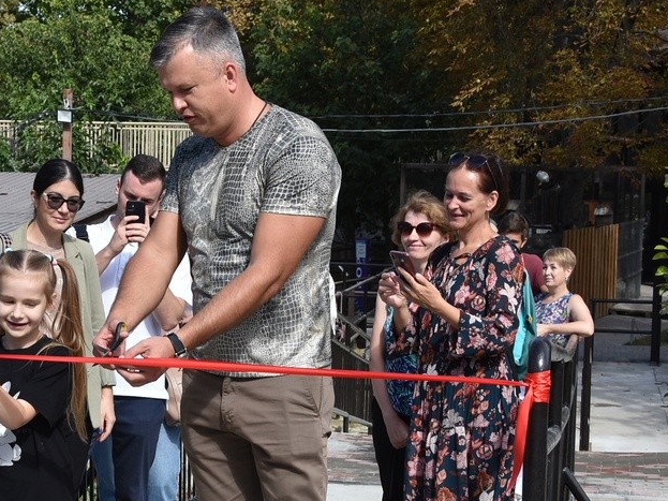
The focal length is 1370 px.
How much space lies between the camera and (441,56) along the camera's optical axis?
2543cm

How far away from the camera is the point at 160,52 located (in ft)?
12.4

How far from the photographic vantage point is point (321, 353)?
3.90 metres

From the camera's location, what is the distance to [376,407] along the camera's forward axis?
5.62 m

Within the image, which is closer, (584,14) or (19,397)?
(19,397)

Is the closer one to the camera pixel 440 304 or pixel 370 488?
pixel 440 304

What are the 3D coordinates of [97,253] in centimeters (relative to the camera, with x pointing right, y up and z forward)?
(-101, -1, 582)

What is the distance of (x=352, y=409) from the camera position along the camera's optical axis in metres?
12.9

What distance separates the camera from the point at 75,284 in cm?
434

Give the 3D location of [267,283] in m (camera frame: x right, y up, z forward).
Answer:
(-0.18, -0.09, 3.65)

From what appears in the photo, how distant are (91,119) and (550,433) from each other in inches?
1117

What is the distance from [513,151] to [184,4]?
22857mm

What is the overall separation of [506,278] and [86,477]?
2.56m

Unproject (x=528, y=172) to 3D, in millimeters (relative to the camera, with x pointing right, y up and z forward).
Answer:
(3429, 1380, 24898)

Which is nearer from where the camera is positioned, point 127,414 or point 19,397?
point 19,397

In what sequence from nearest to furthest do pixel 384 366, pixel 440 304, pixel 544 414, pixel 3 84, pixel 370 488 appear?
pixel 544 414, pixel 440 304, pixel 384 366, pixel 370 488, pixel 3 84

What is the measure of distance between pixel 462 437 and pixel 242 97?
5.00ft

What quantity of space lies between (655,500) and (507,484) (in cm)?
530

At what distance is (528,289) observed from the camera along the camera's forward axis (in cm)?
480

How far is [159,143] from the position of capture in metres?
31.7

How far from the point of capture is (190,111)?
12.5 feet

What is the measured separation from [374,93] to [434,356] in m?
25.7

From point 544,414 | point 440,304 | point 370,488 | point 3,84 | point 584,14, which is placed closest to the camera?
point 544,414
